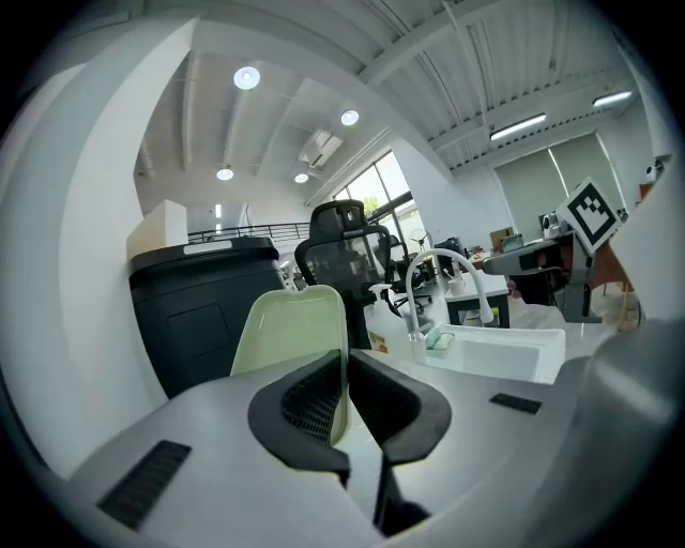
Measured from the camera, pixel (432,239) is 448 cm away.
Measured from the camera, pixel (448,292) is 103 cm away.
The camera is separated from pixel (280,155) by 503 cm.
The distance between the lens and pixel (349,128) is 455 cm.
